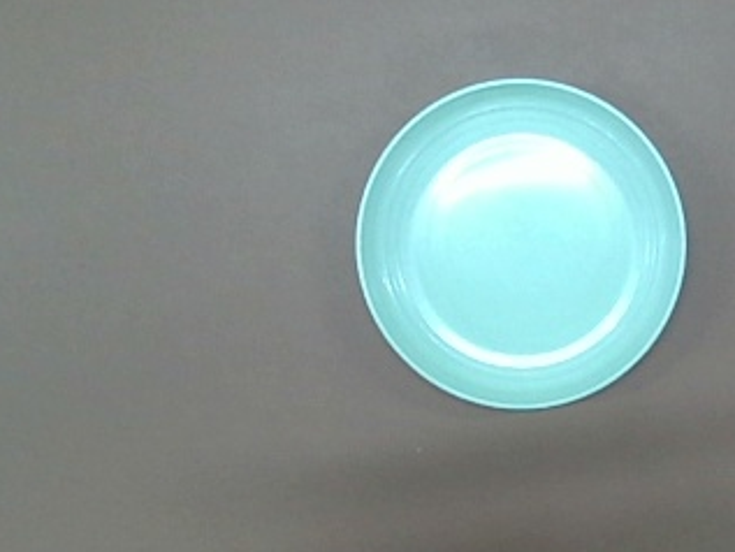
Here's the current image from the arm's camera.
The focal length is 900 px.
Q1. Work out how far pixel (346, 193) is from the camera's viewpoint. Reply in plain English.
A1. That's 0.571 m.

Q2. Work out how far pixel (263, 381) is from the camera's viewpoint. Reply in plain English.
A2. That's 0.585 m.

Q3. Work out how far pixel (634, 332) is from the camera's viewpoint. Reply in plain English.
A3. That's 0.528 m.

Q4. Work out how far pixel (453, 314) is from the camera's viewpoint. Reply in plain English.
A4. That's 0.557 m.

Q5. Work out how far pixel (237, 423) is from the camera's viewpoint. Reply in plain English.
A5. That's 0.589 m.

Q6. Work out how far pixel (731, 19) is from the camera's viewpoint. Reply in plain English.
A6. That's 0.527 m.

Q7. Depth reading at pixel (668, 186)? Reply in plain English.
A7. I'd estimate 0.509 m.

